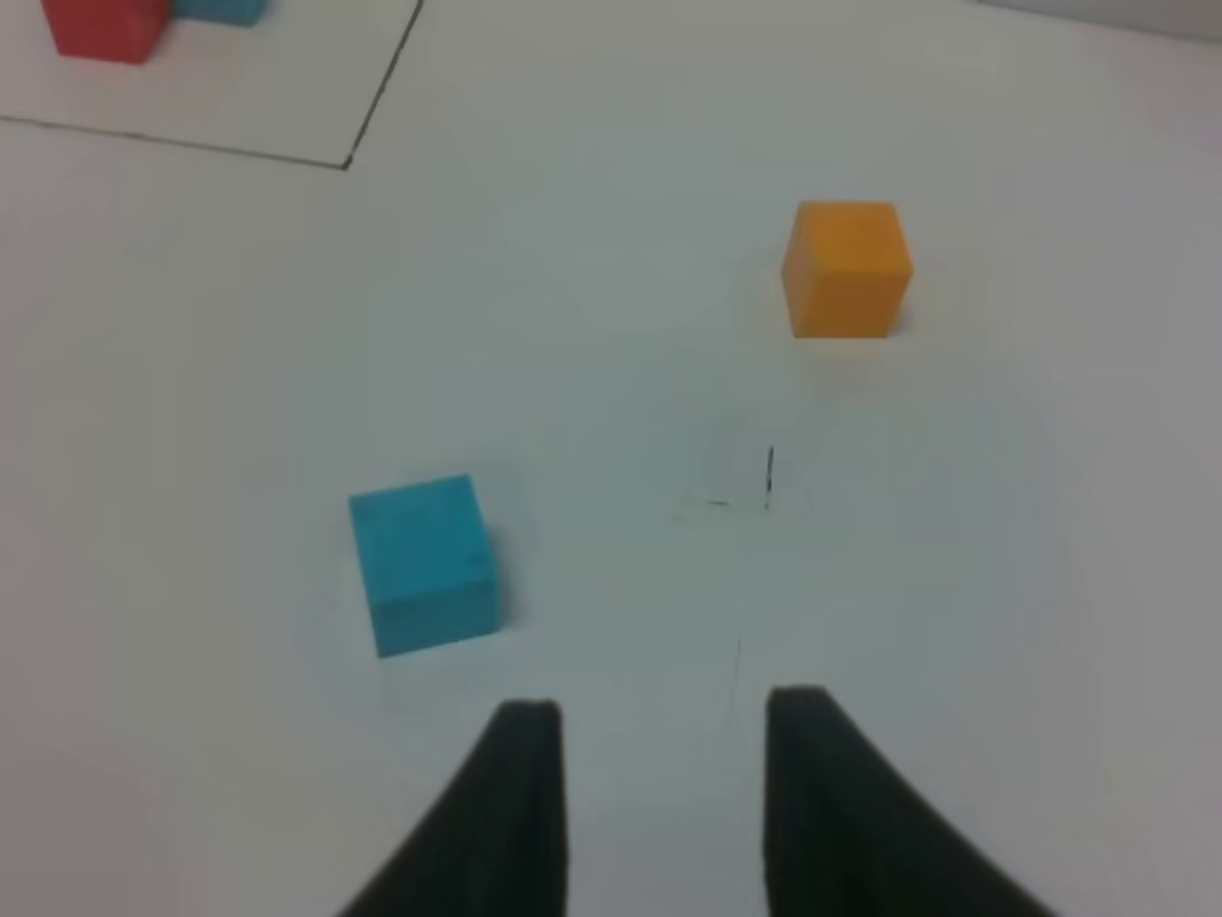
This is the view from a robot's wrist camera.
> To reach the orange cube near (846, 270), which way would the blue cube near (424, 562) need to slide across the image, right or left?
right
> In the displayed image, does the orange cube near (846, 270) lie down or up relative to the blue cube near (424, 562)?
up
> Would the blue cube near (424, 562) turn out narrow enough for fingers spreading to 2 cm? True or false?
false
